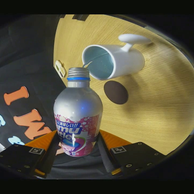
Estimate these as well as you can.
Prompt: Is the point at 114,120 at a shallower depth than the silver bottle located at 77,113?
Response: no

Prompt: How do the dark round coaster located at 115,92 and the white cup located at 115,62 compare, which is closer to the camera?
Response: the white cup

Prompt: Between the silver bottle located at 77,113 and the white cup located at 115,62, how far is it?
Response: 8.6 cm

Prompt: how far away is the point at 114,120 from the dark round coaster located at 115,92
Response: 13.8 cm

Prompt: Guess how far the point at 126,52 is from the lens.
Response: 11.3 cm

